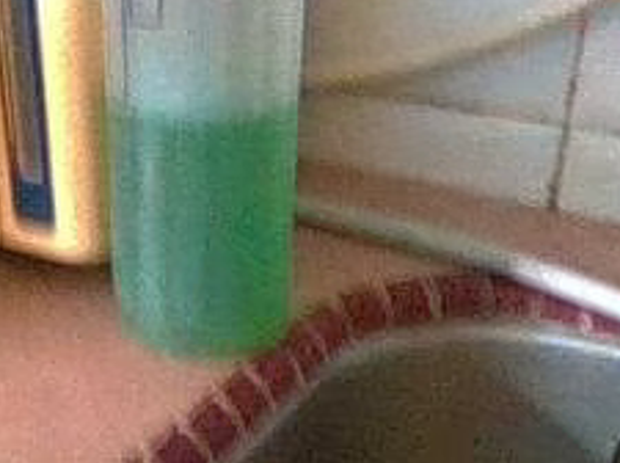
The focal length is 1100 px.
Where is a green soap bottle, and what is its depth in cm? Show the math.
Location: (210, 50)
Endpoints: (106, 39), (301, 39)
Apparent span = 301 - 106 = 195 px
Physical span ≈ 5.7 cm
Depth = focal length · physical span / apparent span = 1100 · 5.7 / 195 = 32.2 cm
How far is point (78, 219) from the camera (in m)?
0.37
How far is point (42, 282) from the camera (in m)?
0.41
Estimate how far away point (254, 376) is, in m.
0.36
